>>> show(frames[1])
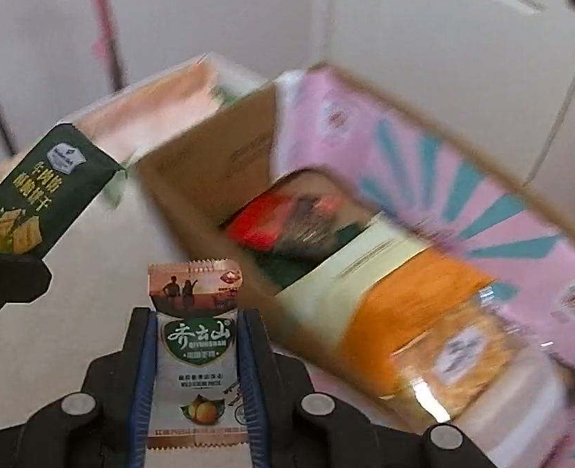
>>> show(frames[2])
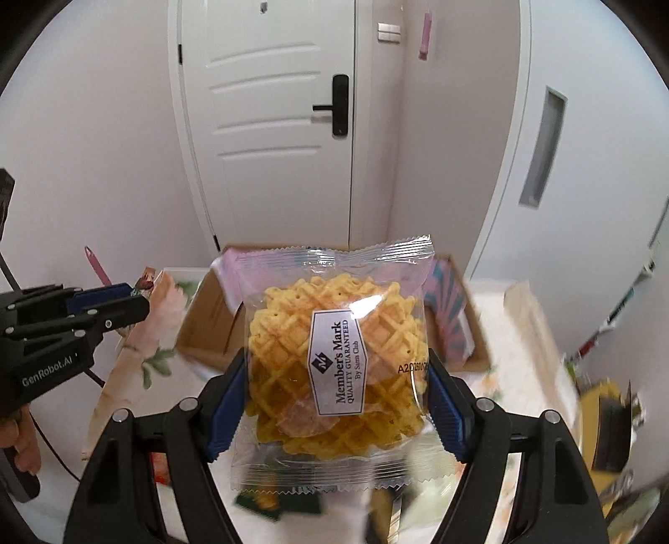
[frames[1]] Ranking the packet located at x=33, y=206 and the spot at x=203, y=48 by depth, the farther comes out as the spot at x=203, y=48.
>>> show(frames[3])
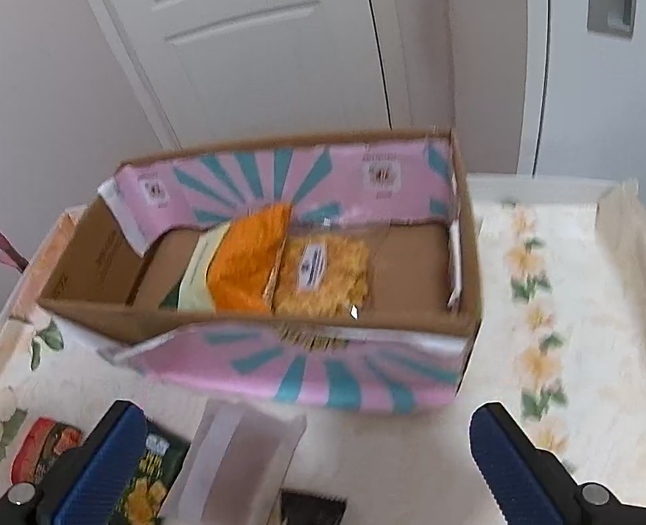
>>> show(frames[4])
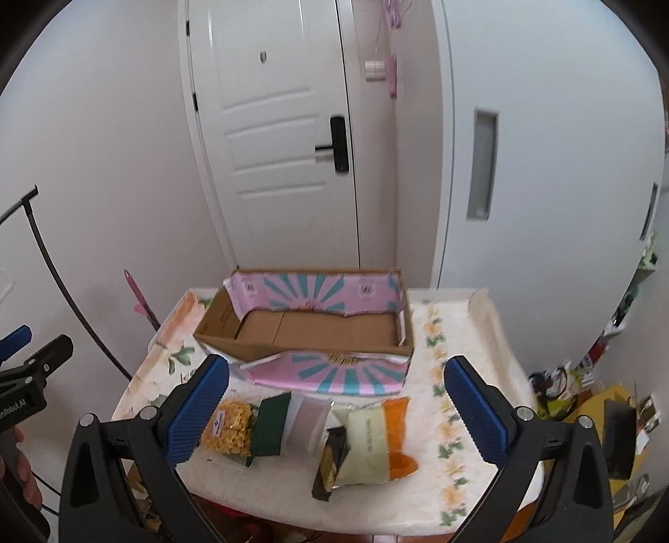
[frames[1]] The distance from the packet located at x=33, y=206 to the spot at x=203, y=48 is 99.8 cm.
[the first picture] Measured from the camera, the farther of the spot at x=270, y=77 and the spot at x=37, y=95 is the spot at x=270, y=77.
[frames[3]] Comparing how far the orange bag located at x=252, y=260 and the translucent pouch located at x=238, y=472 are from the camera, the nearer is the translucent pouch.
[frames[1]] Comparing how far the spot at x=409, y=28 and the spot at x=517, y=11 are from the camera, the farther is the spot at x=409, y=28.
